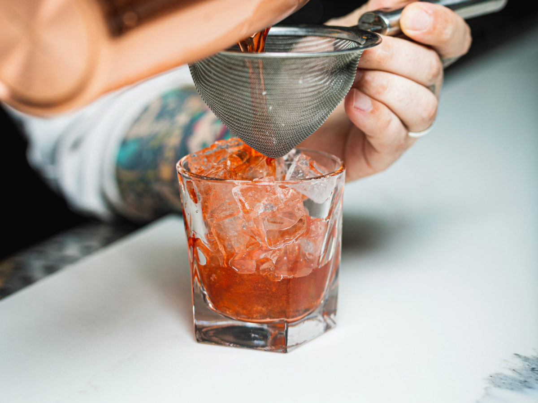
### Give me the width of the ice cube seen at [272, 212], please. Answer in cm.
Somewhere near 2.7 cm.

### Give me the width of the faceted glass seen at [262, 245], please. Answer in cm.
Somewhere near 7.5 cm.

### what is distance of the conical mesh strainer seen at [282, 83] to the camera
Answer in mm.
Looks like 341 mm.

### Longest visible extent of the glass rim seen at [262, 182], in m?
Estimated 0.082 m.

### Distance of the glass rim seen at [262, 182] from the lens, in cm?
About 33.6 cm.

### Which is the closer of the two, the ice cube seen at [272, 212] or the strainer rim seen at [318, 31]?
The ice cube sits closer.

